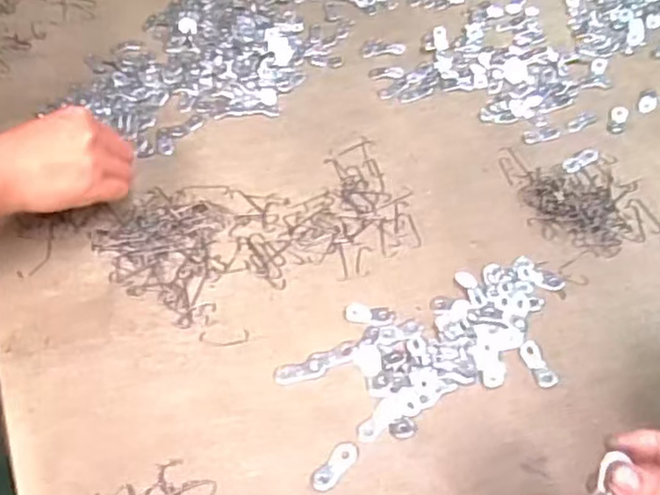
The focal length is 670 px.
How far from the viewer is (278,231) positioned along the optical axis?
593 mm

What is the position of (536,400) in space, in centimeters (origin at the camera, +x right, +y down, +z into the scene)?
(15.2, 11.3, 49.6)

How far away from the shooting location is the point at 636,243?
1.930 feet

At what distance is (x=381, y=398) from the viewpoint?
0.493 metres

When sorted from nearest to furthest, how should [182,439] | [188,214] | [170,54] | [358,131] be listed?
[182,439]
[188,214]
[358,131]
[170,54]

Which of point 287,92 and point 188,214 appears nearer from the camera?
point 188,214

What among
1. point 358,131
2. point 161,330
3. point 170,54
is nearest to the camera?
point 161,330

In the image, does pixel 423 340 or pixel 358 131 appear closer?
pixel 423 340

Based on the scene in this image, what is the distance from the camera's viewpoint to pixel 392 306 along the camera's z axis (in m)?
0.549

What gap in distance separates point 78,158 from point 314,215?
20.4 centimetres

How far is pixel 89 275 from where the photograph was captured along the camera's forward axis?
0.557 m

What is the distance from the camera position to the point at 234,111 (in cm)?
68.7

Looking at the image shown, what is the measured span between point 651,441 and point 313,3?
655mm

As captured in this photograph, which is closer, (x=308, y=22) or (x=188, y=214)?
(x=188, y=214)

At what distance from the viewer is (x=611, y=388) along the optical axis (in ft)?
1.648

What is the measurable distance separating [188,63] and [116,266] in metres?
0.272

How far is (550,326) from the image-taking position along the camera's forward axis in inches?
21.07

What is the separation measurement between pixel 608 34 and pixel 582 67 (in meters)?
0.074

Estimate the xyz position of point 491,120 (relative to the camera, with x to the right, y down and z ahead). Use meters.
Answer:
(0.164, -0.129, 0.686)

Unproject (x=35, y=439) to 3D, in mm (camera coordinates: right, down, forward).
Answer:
(-204, 133, 466)

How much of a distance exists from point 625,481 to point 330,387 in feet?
0.793

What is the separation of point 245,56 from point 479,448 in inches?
18.57

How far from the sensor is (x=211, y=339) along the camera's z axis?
524 mm
